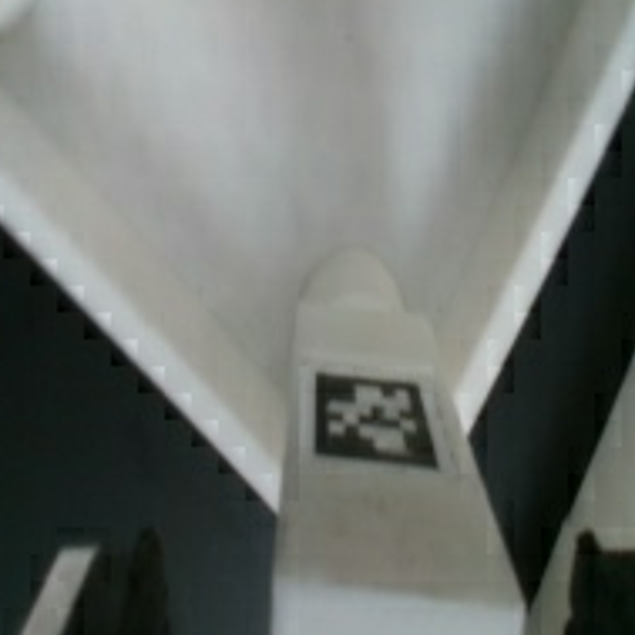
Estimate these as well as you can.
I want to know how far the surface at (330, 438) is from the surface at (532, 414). approx. 0.10 metres
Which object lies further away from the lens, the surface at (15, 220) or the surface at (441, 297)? the surface at (441, 297)
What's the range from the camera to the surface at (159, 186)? approx. 0.15 metres
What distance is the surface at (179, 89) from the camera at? approx. 0.15 metres
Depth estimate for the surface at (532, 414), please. approx. 0.16 metres
